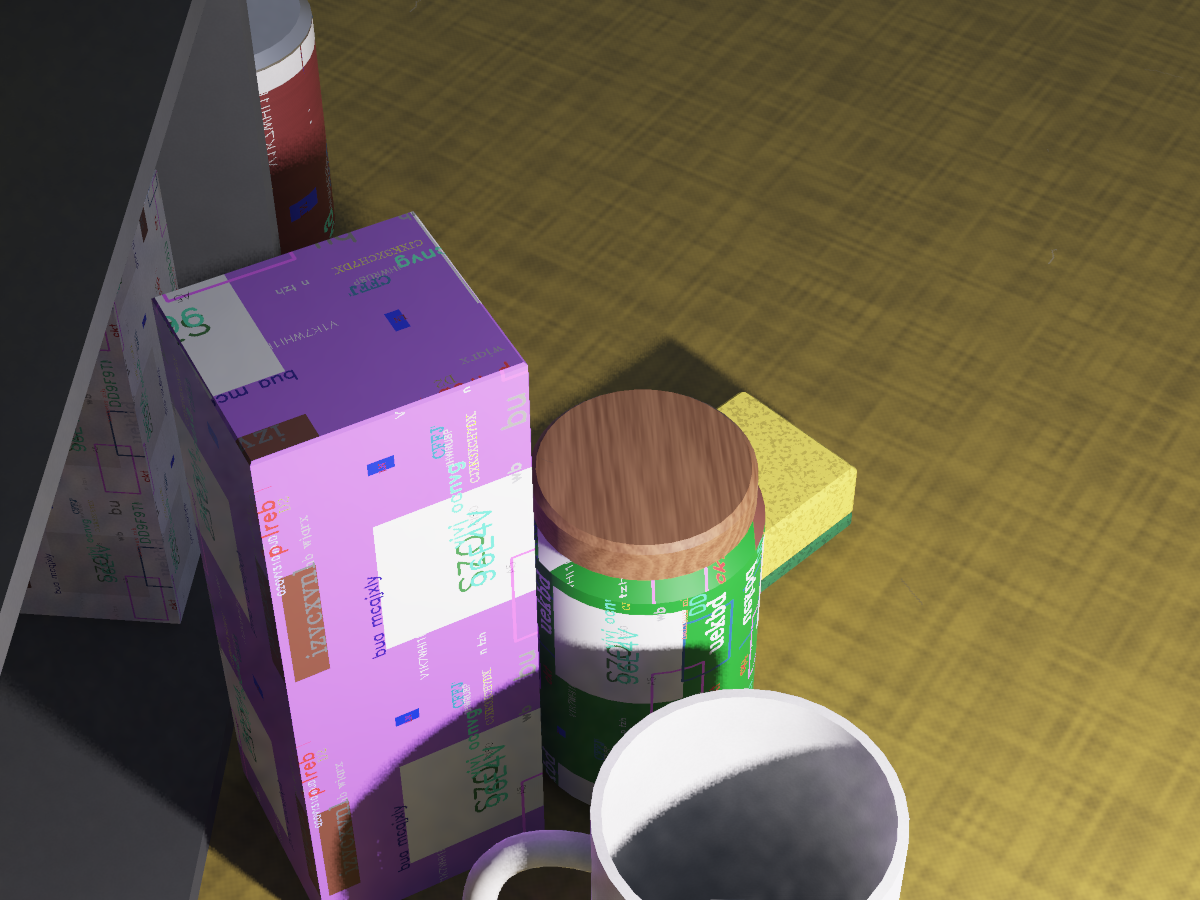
point-to-point distance the box at (366, 552)–point (346, 57) = 48 cm
range offset point (346, 57) behind point (750, 408) = 20 cm
camera depth of point (277, 339) = 58 cm
the jar at (640, 568) range from camera = 64 cm
